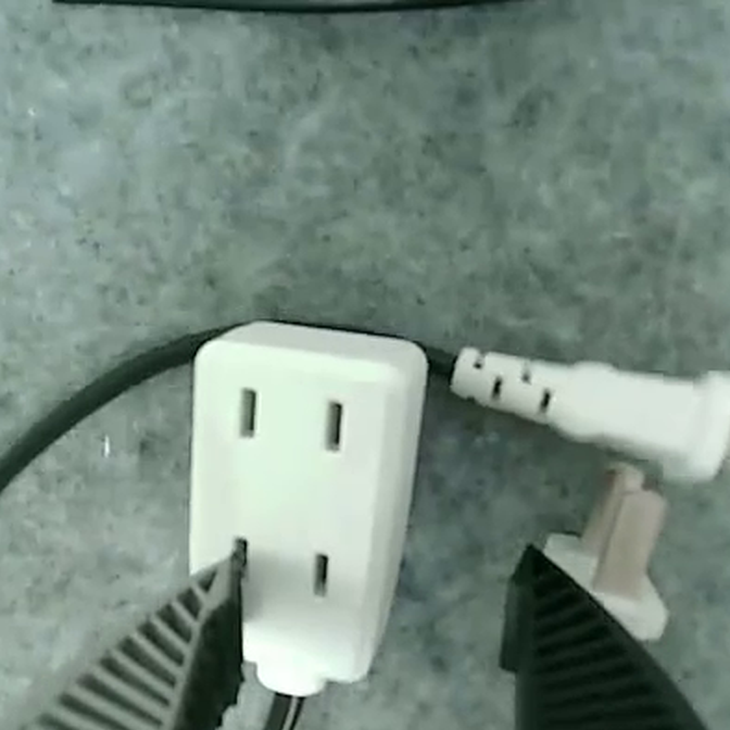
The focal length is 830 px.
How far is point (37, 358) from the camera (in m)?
0.14
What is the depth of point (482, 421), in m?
0.14
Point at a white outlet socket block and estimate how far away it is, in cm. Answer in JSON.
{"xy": [306, 412], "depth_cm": 10.9}
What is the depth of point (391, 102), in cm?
12.8
